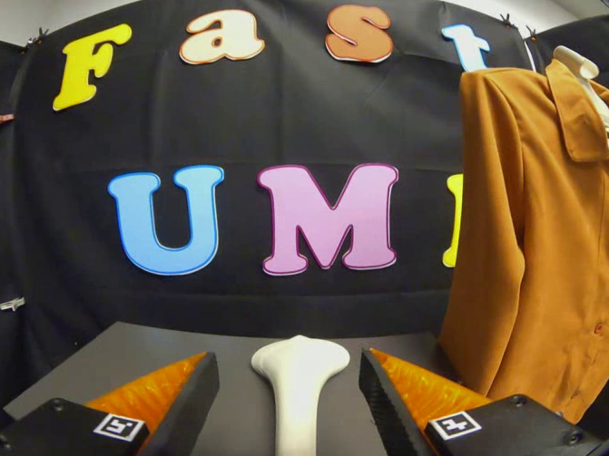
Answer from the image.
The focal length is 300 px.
Give me the depth of the surface at <404, 264>. Answer in centimeters. 81.0cm
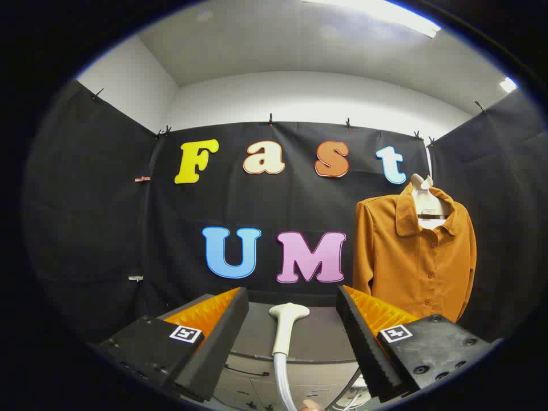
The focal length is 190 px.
Give me the depth of the orange-brown button-up shirt at <417, 257>. Answer in centimeters. 36.0cm
